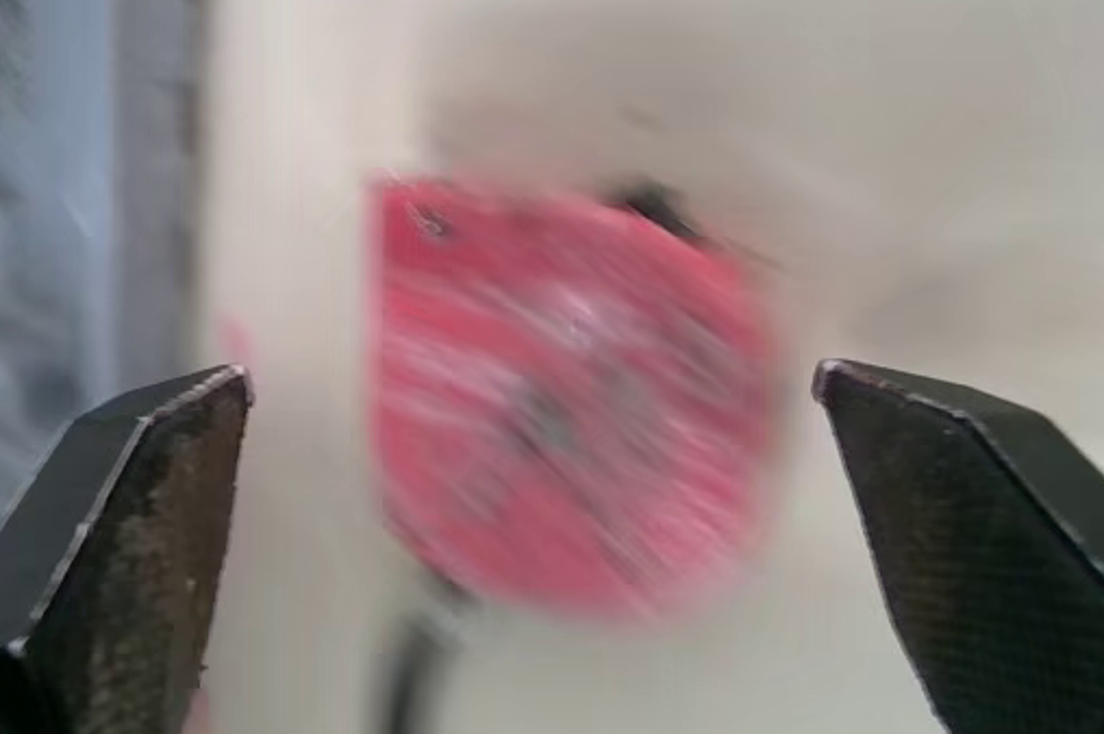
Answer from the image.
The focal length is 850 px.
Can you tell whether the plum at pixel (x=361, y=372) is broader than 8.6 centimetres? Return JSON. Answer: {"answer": null}
